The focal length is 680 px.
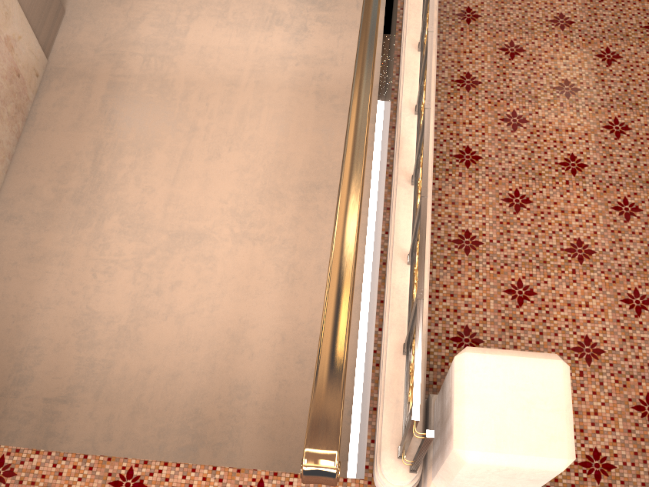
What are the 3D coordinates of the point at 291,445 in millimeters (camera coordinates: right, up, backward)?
(-296, -1777, -5862)

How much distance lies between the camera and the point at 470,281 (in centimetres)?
332

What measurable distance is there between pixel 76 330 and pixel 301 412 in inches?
90.7

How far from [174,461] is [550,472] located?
4370mm

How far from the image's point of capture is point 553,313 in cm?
323

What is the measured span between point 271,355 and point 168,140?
282cm

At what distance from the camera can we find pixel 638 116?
3.84m

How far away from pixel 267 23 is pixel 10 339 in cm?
474

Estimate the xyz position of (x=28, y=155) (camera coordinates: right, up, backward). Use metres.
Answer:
(-3.21, 0.94, -7.54)

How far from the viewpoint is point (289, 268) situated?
6779mm

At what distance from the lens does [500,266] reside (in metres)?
3.36

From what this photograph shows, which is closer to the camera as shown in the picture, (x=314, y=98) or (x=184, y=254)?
(x=184, y=254)

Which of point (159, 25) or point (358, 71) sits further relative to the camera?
point (159, 25)

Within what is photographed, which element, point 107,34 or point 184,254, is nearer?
point 184,254

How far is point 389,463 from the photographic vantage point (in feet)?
8.60

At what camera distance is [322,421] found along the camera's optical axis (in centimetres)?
221

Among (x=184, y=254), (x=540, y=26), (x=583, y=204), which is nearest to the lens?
(x=583, y=204)

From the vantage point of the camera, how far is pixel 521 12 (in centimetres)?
427

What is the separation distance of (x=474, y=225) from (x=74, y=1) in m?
7.17

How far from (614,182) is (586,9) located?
4.26 ft

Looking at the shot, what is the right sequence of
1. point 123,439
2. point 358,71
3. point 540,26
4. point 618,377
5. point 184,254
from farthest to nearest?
1. point 184,254
2. point 123,439
3. point 540,26
4. point 358,71
5. point 618,377

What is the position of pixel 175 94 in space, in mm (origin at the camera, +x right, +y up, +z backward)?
(-1700, 1695, -7966)

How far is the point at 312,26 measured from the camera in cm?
850
